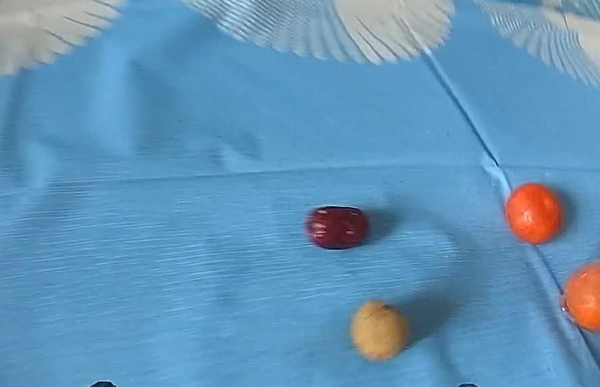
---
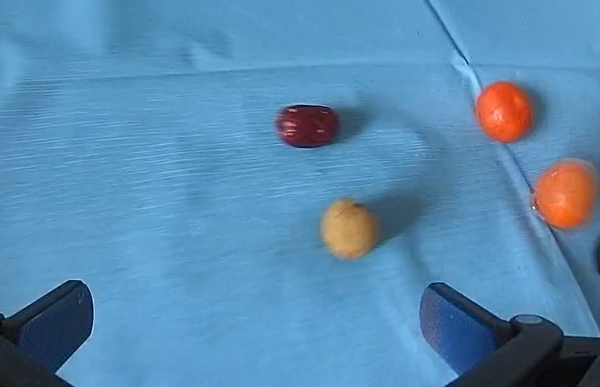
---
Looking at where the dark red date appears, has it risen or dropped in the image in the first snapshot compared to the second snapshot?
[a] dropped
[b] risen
[a]

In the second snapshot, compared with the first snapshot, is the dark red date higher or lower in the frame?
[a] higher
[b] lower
[a]

